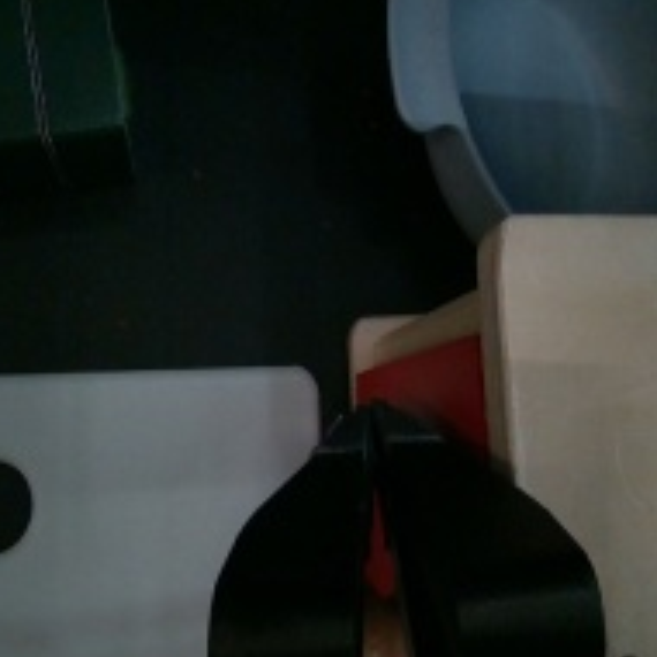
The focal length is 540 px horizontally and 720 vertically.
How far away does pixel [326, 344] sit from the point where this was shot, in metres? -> Roughly 0.216 meters from the viewpoint.
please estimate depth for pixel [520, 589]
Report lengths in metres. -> The camera is 0.069 meters from pixel [520, 589].
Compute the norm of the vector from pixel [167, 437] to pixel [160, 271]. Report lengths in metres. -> Around 0.046 meters, point to point.
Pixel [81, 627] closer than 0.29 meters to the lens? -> yes
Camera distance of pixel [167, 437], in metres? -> Close to 0.197 meters.
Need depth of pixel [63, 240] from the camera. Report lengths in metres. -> 0.196 meters or so.
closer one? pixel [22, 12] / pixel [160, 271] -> Pixel [22, 12], it seems.
